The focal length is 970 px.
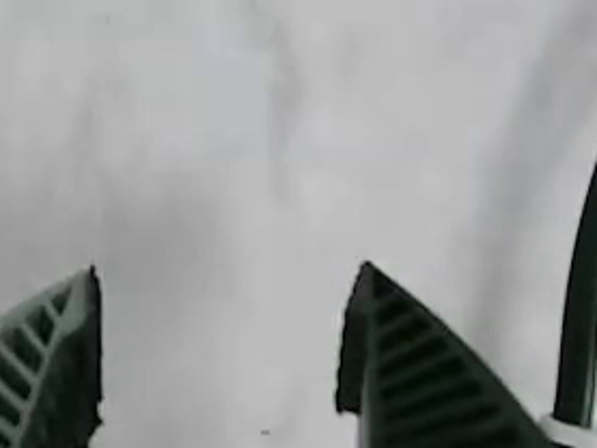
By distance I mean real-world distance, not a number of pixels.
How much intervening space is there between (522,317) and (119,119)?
0.073 m

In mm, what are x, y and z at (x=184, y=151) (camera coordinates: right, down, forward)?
(-19, -12, 165)

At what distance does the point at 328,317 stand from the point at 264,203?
21 mm

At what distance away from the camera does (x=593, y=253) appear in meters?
0.157

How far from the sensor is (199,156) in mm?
165

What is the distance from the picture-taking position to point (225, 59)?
0.166 m

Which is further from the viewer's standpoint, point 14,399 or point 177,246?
point 177,246

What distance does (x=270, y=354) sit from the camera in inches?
6.40

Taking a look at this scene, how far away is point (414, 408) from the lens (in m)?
0.108

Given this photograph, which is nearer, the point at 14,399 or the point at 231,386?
the point at 14,399

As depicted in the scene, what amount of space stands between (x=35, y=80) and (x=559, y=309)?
95 mm

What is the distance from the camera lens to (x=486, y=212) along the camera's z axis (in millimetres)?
162

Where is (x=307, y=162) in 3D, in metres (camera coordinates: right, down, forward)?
(0.001, -0.010, 0.164)

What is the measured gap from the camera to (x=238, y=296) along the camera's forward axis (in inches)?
6.43

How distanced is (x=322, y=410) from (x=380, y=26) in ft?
0.209

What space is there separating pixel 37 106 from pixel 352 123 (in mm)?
55

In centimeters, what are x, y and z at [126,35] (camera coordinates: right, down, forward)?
(-3.0, -3.3, 16.7)

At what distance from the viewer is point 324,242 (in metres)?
0.163

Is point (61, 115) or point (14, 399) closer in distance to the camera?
point (14, 399)

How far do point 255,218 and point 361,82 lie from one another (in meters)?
0.029

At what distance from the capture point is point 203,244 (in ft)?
0.539
